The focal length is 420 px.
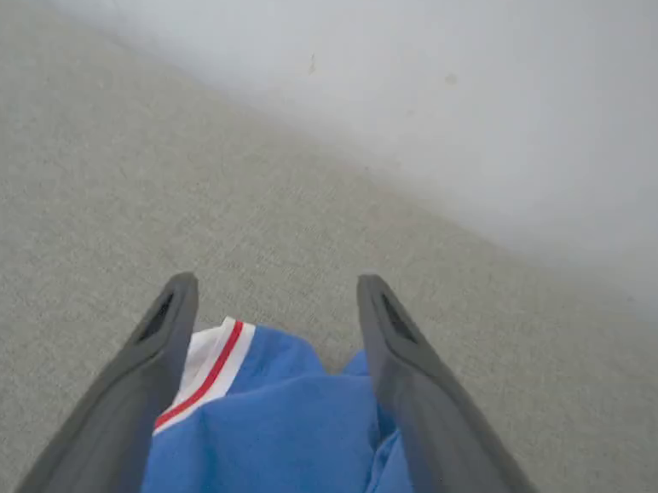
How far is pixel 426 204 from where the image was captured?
0.467 meters

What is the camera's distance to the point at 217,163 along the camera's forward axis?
0.996 feet

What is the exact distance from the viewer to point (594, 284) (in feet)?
1.481

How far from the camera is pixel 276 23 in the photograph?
0.380 metres

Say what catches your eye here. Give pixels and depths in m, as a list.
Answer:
- garment [264, 446]: 0.157 m

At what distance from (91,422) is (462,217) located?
0.436 meters

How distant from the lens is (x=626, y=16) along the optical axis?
277 mm

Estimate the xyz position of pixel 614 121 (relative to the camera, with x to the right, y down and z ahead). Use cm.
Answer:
(20.9, -9.3, 32.9)

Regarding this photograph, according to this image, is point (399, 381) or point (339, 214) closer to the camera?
point (399, 381)

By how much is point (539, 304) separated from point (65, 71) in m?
0.409

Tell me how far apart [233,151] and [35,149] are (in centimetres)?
13.7

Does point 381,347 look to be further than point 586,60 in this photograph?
No

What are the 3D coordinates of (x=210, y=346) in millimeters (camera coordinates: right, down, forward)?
(-59, 50, 206)

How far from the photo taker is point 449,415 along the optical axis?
0.071m

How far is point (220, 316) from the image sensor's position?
0.772 feet

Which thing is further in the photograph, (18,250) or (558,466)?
(558,466)

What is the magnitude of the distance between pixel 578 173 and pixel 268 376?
12.38 inches

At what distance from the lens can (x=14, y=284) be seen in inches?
8.18
